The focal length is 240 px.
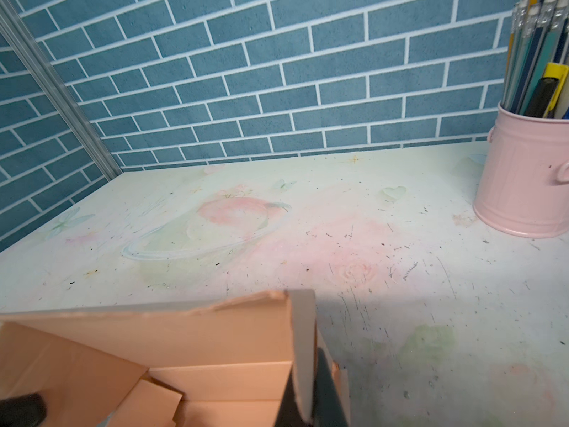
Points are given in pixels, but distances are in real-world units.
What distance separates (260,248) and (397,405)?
0.223 meters

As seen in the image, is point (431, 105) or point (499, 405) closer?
point (499, 405)

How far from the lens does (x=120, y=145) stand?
0.720 meters

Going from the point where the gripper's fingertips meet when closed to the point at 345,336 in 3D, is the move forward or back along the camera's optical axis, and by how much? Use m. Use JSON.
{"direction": "forward", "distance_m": 0.117}

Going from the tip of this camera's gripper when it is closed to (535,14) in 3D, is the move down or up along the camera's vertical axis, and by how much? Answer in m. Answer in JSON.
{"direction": "up", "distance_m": 0.201}

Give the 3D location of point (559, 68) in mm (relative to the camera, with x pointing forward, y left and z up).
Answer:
(184, -229, 114)

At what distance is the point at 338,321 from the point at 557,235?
0.249 meters

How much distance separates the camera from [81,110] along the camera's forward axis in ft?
2.259

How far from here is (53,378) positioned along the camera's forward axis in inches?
5.25

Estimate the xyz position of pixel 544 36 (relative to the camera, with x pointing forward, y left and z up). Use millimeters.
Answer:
(179, -208, 133)

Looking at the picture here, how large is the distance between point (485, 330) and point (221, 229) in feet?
1.140

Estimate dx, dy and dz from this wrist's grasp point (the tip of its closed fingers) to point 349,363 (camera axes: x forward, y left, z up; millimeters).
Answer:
(99, -46, -62)

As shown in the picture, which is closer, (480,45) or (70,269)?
(480,45)

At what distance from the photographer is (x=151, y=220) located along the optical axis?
476 millimetres

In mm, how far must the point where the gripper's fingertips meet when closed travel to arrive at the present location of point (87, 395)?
137

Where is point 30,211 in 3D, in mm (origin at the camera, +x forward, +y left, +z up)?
(611, 577, 4)

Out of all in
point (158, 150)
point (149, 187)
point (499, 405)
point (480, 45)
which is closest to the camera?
point (499, 405)

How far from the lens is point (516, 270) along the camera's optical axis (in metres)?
0.213

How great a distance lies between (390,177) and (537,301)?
0.807ft

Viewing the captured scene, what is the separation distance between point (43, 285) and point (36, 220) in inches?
12.77

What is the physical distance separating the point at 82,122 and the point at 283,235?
0.679 metres

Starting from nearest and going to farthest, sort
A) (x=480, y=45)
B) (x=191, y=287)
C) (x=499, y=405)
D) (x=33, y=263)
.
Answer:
(x=499, y=405)
(x=191, y=287)
(x=480, y=45)
(x=33, y=263)

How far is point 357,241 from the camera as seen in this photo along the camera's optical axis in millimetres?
298

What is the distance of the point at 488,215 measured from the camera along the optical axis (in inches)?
10.22

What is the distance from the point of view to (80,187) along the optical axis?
705mm

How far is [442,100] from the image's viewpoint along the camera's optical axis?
1.343 ft
